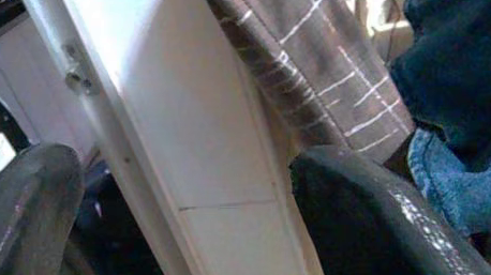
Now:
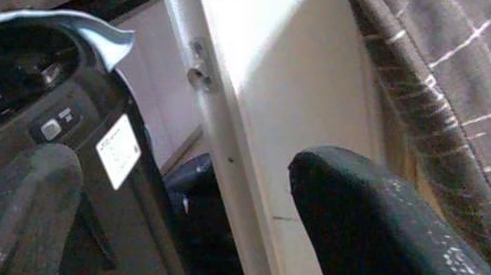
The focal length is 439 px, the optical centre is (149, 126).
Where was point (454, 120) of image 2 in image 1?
[310, 92]
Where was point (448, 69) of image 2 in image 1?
[297, 43]
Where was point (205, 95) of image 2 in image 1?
[88, 99]
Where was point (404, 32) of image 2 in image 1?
[251, 12]
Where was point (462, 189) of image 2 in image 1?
hidden
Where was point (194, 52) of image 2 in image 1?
[68, 56]
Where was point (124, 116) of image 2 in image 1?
[1, 135]
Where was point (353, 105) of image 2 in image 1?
[231, 87]
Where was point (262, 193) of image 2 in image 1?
[163, 187]
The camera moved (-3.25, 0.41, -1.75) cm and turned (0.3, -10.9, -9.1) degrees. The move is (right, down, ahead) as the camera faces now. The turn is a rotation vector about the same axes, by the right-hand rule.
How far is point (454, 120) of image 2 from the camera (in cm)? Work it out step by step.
Match in image 1: (310, 92)
Lens distortion: small
Without the rotation = (310, 92) rotated by (-0.3, 10.9, 9.1) degrees = (416, 127)
Parallax in x = 416 − 454 = -38 px
Pixels from centre = 416 − 149 = 267 px
Depth = (focal length × move right − pixels from centre × move ahead) ÷ parallax = (439 × (-3.25) − 267 × (-1.75)) ÷ (-38) = (-1426.75 − (-467.25)) ÷ (-38) = -959.5 ÷ (-38) = 25.2 cm
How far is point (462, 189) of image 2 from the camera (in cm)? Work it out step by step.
Match in image 1: hidden, so can't triangulate
Depth by eye ≈ 26.2 cm
